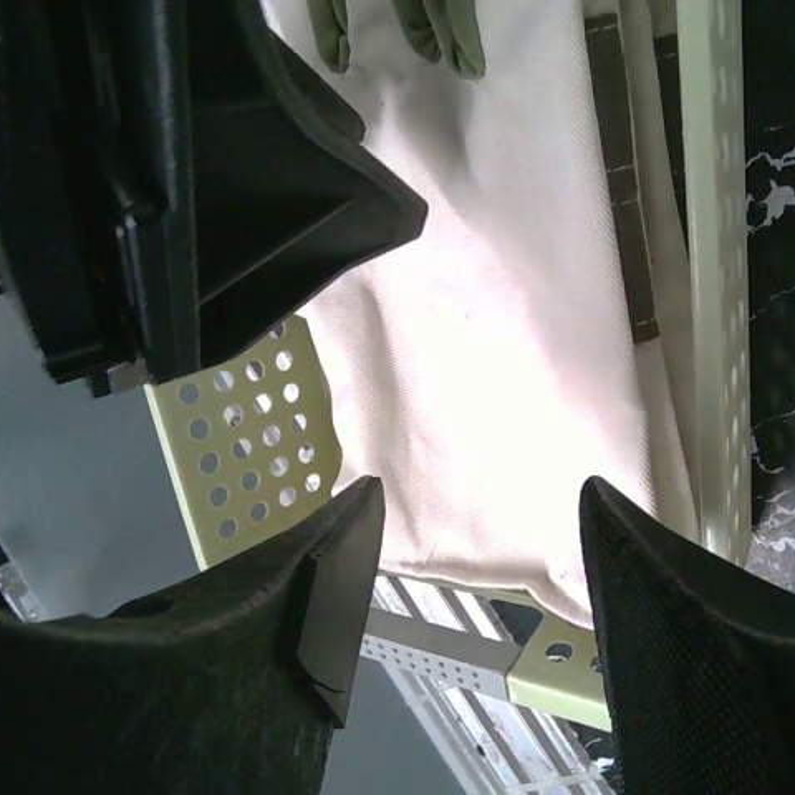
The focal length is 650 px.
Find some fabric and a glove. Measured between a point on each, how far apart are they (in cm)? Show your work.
Fabric: at (479, 355), depth ≈ 20.2 cm
Glove: at (438, 25), depth ≈ 15.3 cm
Offset across the image ≈ 7.5 cm
Depth offset = 20.2 - 15.3 = 4.9 cm
Distance = sqrt(offset across the image^2 + depth offset^2) = sqrt(7.5^2 + 4.9^2) = 9.0 cm
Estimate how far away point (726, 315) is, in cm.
13.9
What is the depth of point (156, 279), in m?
0.112
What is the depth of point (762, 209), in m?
0.193
